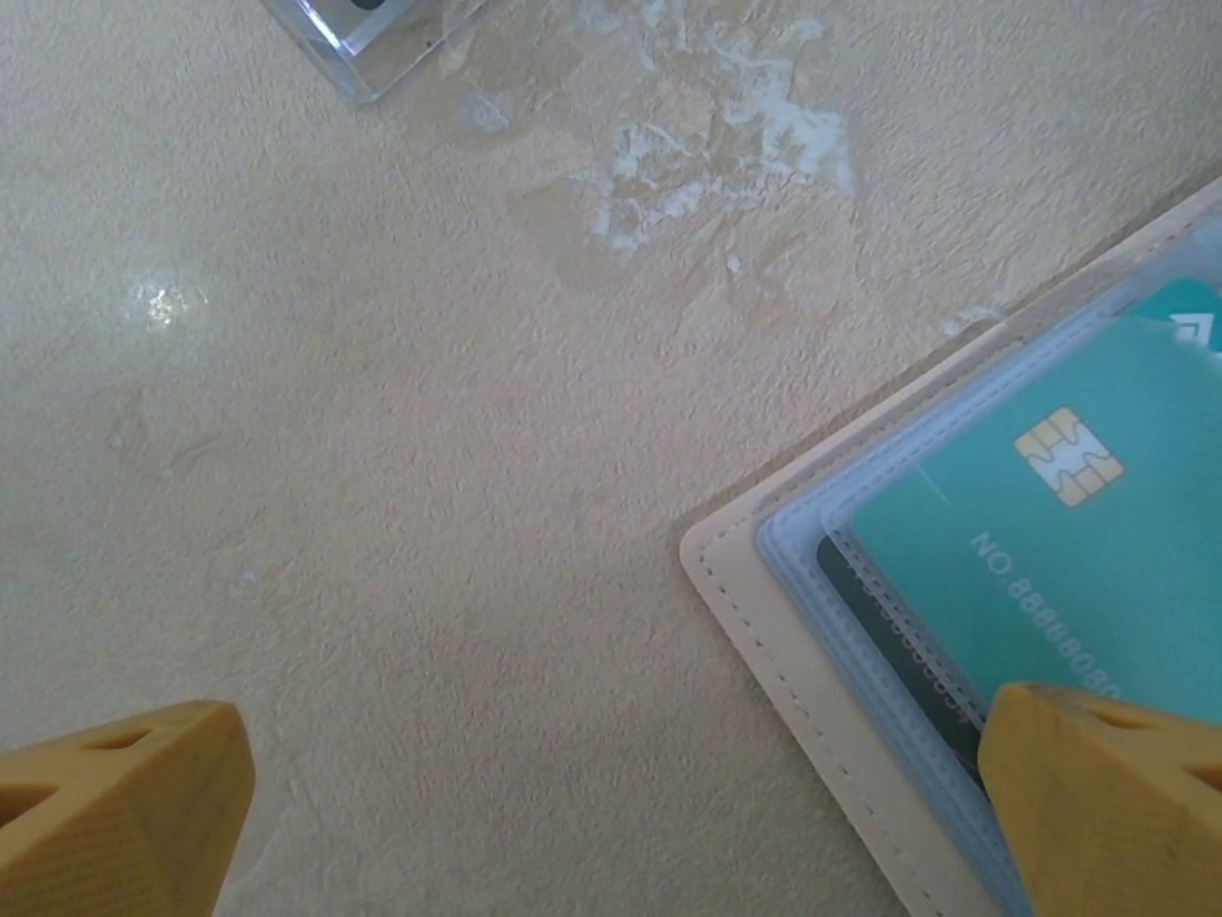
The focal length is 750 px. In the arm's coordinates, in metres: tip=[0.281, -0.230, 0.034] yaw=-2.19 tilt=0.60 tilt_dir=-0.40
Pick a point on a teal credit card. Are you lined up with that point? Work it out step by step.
Teal credit card: at (1051, 543)
Going straight down, the gripper lands at: (627, 696)
Offset right in the picture ~ 0.056 m
Offset up in the picture ~ 0.023 m
Picture right, in the arm's axes = (cos(yaw), sin(yaw)) = (cos(-2.19), sin(-2.19)) = (-0.580, -0.814)
Picture up, in the arm's axes = (-sin(yaw), cos(yaw)) = (0.814, -0.580)
Move = offset right * picture right + offset up * picture up = 0.056 * (-0.580, -0.814) + 0.023 * (0.814, -0.580) = (-0.014, -0.059) m
New position = tip + move = (0.281, -0.230) + (-0.014, -0.059) = (0.267, -0.289) m
Distance to move = sqrt((-0.014)**2 + (-0.059)**2) = 0.061 m
Lined up (within 0.02 m)? 0.061 >= 0.02, so no
